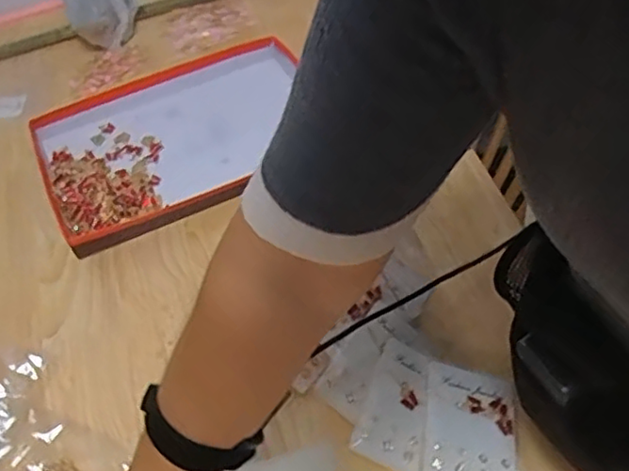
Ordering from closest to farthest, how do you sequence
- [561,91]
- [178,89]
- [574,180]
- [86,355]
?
[561,91] → [574,180] → [86,355] → [178,89]

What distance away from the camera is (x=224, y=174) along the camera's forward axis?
0.755 m

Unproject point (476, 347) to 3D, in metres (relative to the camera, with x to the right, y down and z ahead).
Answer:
(0.154, 0.106, 0.588)

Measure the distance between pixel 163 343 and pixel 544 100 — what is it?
0.453m

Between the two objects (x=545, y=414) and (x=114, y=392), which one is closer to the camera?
(x=545, y=414)

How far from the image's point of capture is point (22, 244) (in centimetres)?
69.8

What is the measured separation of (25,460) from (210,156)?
14.74 inches

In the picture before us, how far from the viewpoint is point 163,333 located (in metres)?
0.608

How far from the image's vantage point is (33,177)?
0.763 metres

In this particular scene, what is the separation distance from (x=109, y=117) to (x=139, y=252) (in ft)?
0.691

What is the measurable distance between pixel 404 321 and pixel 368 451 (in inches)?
4.99

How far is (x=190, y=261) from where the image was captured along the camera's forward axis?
25.92 inches

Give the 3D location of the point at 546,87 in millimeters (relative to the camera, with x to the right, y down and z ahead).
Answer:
(95, -60, 253)

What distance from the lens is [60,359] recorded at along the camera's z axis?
1.972 ft

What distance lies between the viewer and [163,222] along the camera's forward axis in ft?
2.290

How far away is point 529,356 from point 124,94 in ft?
1.952

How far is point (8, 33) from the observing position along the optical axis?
0.900 meters

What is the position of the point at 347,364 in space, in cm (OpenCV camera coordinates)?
(2.9, 11.4, 54.9)

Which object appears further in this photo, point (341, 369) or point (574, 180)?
point (341, 369)

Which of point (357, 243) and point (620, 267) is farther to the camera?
point (357, 243)

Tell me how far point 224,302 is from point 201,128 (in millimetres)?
470

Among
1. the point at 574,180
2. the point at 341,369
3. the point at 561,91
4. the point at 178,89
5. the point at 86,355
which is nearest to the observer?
the point at 561,91

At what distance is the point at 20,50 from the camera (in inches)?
35.02
